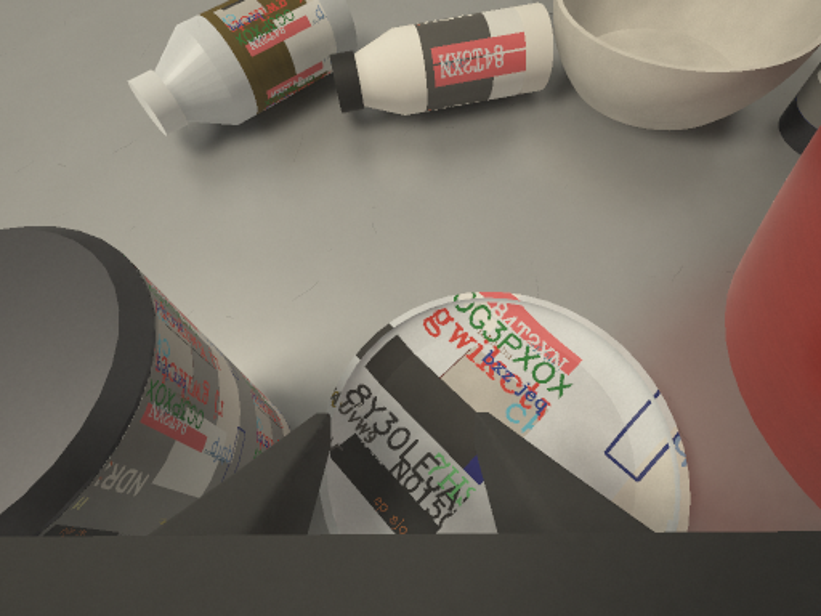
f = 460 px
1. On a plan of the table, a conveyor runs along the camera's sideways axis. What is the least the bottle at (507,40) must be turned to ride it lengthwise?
12°
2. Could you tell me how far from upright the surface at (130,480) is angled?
0°
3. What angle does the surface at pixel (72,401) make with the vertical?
90°
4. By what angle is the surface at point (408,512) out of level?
0°
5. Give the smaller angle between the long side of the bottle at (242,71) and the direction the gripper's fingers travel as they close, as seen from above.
41°
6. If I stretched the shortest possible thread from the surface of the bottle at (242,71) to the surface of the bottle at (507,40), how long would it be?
1.0 cm
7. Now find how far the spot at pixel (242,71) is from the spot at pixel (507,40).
14.0 cm
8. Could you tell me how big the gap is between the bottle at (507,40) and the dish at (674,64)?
0.5 cm
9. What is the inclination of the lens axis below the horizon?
60°
